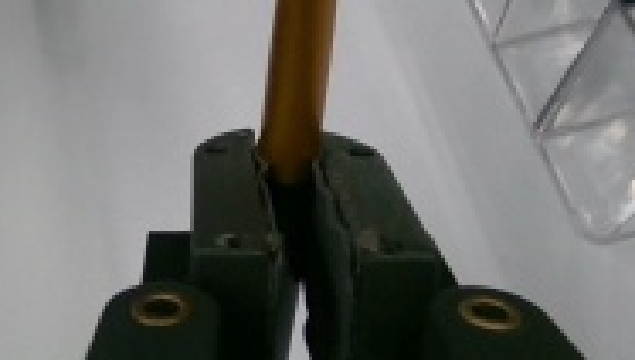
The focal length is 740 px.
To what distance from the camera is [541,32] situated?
0.256 m

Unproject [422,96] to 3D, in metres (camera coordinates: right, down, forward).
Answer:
(0.039, -0.033, 0.292)

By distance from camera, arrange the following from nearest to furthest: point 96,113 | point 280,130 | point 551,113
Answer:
point 280,130, point 551,113, point 96,113

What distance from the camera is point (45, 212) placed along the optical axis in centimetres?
27.4

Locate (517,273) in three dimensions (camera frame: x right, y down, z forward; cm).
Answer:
(6.7, 3.1, 26.7)

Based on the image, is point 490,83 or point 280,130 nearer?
point 280,130

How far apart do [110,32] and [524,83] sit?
168mm

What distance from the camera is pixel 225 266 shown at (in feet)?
0.243

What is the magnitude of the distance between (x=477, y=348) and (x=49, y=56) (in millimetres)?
275

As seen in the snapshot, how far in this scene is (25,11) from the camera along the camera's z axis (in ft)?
1.011

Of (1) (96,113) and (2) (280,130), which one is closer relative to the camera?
(2) (280,130)

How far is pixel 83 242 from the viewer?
26.9 centimetres

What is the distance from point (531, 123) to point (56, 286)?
7.29 inches

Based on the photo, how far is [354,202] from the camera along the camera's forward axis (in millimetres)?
83

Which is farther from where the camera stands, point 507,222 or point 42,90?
point 42,90

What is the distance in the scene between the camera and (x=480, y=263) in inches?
10.54

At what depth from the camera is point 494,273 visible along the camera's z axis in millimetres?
266

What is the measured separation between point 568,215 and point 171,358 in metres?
0.235

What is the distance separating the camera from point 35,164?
281 millimetres

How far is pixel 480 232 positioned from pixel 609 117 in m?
0.063

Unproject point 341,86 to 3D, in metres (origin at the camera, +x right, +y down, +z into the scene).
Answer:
(0.008, -0.037, 0.294)

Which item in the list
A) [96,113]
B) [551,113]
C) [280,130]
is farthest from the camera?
[96,113]

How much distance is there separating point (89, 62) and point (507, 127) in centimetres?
16.8
